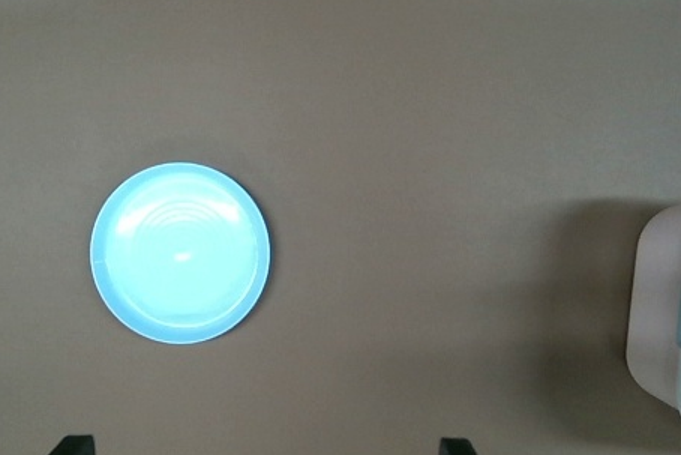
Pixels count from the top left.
the light blue plate width estimate = 18.5 centimeters
